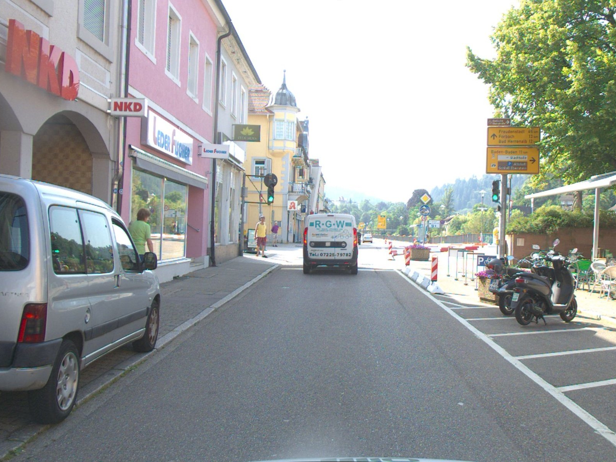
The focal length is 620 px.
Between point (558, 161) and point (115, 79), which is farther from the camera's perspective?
point (558, 161)

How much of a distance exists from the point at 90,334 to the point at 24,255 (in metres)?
1.00

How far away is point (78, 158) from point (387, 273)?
1112cm

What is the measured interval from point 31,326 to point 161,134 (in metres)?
10.2

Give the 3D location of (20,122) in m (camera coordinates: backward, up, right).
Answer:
(-8.19, 1.33, -3.70)

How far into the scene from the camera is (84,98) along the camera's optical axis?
10.1 metres

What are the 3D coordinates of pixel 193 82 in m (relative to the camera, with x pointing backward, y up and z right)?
(-17.98, 4.05, -3.27)

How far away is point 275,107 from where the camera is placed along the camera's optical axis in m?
52.1

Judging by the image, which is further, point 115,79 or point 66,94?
point 115,79

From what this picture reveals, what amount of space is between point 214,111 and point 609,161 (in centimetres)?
1461

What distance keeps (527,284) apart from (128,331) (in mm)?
6384

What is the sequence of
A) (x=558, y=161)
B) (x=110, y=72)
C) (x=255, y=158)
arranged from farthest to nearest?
(x=255, y=158), (x=558, y=161), (x=110, y=72)

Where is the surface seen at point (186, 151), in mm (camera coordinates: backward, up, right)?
(-16402, 1973, -3179)

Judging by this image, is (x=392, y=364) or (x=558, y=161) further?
(x=558, y=161)

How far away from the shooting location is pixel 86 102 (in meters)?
10.3

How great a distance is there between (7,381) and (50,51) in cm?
547

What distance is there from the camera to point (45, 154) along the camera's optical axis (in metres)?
11.5

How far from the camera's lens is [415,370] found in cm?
657

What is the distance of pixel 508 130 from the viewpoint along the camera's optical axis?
85.5 feet

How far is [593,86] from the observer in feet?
61.7

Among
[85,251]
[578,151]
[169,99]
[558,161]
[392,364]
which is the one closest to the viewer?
[85,251]

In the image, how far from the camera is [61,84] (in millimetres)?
8870

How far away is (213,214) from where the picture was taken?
67.6 feet
